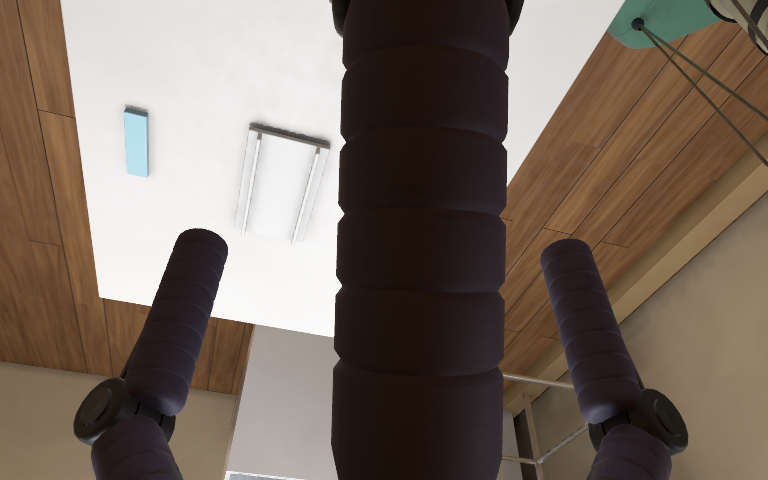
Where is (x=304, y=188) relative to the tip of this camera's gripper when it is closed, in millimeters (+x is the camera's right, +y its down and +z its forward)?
(-106, -50, 585)

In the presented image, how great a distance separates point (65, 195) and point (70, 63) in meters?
1.657

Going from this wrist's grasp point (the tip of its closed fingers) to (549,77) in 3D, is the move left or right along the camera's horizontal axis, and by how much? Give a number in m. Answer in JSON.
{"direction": "right", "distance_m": 0.183}

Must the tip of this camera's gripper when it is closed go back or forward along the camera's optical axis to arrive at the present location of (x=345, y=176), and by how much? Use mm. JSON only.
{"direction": "back", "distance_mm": 87}

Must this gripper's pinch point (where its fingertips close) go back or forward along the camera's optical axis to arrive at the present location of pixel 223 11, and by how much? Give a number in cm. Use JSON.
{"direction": "forward", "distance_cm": 42.5}

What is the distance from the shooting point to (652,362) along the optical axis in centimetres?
236.3

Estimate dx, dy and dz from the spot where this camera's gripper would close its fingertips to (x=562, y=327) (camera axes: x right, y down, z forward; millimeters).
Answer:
(43, 40, 4)

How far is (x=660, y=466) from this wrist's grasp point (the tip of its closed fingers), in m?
0.085

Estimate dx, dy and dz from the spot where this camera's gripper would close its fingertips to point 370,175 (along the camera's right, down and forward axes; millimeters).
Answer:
(-2, 13, -90)

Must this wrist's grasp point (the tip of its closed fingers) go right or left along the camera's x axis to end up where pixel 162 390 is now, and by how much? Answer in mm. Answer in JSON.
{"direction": "left", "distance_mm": 48}

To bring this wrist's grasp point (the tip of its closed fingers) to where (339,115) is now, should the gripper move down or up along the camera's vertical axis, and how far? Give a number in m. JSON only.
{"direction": "up", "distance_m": 0.130}

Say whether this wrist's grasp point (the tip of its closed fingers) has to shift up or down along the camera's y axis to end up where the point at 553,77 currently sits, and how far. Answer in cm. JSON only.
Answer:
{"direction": "up", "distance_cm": 16.4}

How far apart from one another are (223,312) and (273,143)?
0.401 metres

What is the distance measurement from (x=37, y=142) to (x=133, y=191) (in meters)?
1.414

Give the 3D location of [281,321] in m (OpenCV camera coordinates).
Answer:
(-0.182, 0.145, 0.964)

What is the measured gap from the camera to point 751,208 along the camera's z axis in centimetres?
203.8

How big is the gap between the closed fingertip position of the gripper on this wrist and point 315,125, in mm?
547

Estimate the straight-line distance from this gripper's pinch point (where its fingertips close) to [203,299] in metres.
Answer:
0.056

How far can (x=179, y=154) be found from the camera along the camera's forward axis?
69.0 cm

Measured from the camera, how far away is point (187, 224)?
2.573 ft
